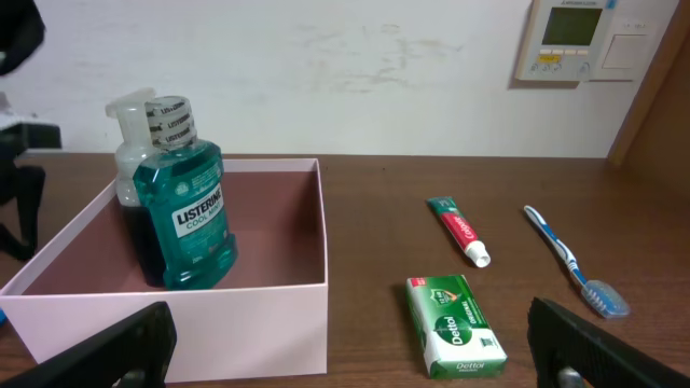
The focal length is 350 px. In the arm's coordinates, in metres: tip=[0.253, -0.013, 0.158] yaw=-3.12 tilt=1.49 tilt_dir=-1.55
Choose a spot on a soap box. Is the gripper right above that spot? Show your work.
Soap box: at (455, 322)
Where the gripper would land: below the image
Error right in the image ≈ 0.094 m
Error up in the image ≈ 0.125 m
Image right, in the arm's axes = (cos(yaw), sin(yaw)) = (cos(-3.12), sin(-3.12)) = (-1.000, -0.022)
Image up, in the arm's axes = (-sin(yaw), cos(yaw)) = (0.022, -1.000)
Move = error right × image right + error up × image up = 0.094 × (-1.000, -0.022) + 0.125 × (0.022, -1.000) = (-0.091, -0.127) m
Goal = tip + move = (0.253, -0.013) + (-0.091, -0.127) = (0.162, -0.140) m
Distance to move = √((-0.091)² + (-0.127)²) = 0.156 m
Lined up (within 0.02 m)? 0.156 ≥ 0.02, so no
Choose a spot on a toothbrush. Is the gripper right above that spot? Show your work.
Toothbrush: at (565, 259)
Where the gripper would land: below the image
Error right in the image ≈ 0.248 m
Error up in the image ≈ 0.233 m
Image right, in the arm's axes = (cos(yaw), sin(yaw)) = (cos(-3.12), sin(-3.12)) = (-1.000, -0.022)
Image up, in the arm's axes = (-sin(yaw), cos(yaw)) = (0.022, -1.000)
Move = error right × image right + error up × image up = 0.248 × (-1.000, -0.022) + 0.233 × (0.022, -1.000) = (-0.243, -0.238) m
Goal = tip + move = (0.253, -0.013) + (-0.243, -0.238) = (0.010, -0.251) m
Distance to move = √((-0.243)² + (-0.238)²) = 0.340 m
Lined up (within 0.02 m)? 0.340 ≥ 0.02, so no
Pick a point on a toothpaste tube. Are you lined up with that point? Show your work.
Toothpaste tube: at (458, 229)
Where the gripper would land: below the image
Error right in the image ≈ 0.140 m
Error up in the image ≈ 0.270 m
Image right, in the arm's axes = (cos(yaw), sin(yaw)) = (cos(-3.12), sin(-3.12)) = (-1.000, -0.022)
Image up, in the arm's axes = (-sin(yaw), cos(yaw)) = (0.022, -1.000)
Move = error right × image right + error up × image up = 0.140 × (-1.000, -0.022) + 0.270 × (0.022, -1.000) = (-0.134, -0.273) m
Goal = tip + move = (0.253, -0.013) + (-0.134, -0.273) = (0.119, -0.286) m
Distance to move = √((-0.134)² + (-0.273)²) = 0.304 m
Lined up (within 0.02 m)? 0.304 ≥ 0.02, so no
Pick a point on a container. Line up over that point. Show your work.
Container: at (195, 317)
Where the gripper would land: below the image
Error right in the image ≈ -0.087 m
Error up in the image ≈ 0.085 m
Image right, in the arm's axes = (cos(yaw), sin(yaw)) = (cos(-3.12), sin(-3.12)) = (-1.000, -0.022)
Image up, in the arm's axes = (-sin(yaw), cos(yaw)) = (0.022, -1.000)
Move = error right × image right + error up × image up = -0.087 × (-1.000, -0.022) + 0.085 × (0.022, -1.000) = (0.089, -0.083) m
Goal = tip + move = (0.253, -0.013) + (0.089, -0.083) = (0.342, -0.096) m
Distance to move = √(0.089² + (-0.083)²) = 0.122 m
Lined up before moving (within 0.02 m)? 0.122 ≥ 0.02, so no
